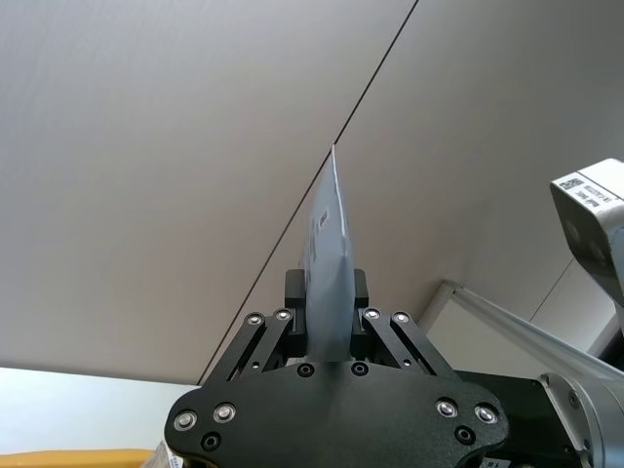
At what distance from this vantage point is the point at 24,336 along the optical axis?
46.7 centimetres

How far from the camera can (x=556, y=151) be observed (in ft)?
2.542

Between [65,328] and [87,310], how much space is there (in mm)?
35

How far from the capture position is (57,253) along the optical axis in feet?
1.440

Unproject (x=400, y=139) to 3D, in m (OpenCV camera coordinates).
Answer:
(0.139, -0.148, 0.596)

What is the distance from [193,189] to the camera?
48.4 cm

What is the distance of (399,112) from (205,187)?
306 mm

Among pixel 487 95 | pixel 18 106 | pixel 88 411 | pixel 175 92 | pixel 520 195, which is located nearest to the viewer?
pixel 18 106

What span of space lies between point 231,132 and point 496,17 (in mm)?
444

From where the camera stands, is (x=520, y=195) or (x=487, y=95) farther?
(x=520, y=195)

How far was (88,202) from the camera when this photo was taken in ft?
1.410

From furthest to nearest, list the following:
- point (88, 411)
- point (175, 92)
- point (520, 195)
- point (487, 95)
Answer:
1. point (520, 195)
2. point (487, 95)
3. point (88, 411)
4. point (175, 92)

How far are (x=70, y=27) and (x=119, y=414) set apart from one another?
47.1 centimetres

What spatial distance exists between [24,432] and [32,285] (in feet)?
0.533

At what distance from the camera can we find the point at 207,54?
0.424 metres

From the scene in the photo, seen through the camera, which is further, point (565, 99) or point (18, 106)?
point (565, 99)

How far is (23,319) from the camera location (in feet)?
1.496

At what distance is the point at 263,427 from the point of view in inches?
3.82

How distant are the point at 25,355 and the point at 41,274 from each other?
4.78 inches

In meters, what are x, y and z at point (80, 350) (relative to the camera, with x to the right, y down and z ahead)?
(-0.311, 0.156, 0.512)

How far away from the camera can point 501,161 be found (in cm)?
71.5

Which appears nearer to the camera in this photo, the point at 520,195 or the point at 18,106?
the point at 18,106

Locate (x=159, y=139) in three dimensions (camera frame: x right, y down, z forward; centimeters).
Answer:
(-17.4, -11.0, 44.0)
